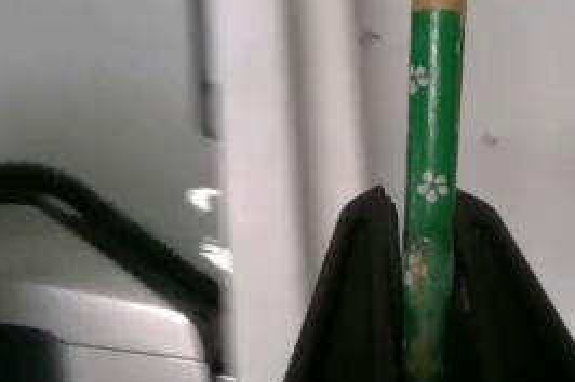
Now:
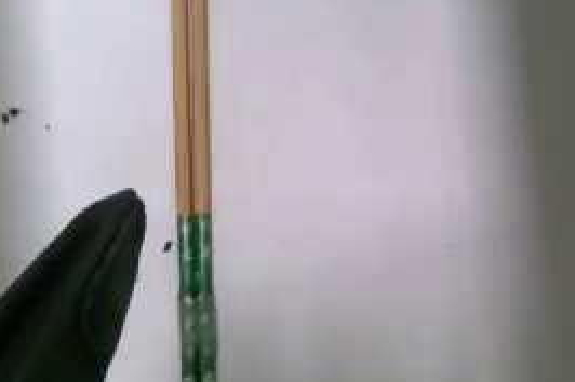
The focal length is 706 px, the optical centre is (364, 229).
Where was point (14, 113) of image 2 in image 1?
hidden
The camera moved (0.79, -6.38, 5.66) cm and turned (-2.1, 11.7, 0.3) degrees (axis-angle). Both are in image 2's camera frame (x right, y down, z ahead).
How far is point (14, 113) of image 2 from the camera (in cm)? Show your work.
In image 1: hidden, so can't triangulate
Depth by eye: about 29.0 cm
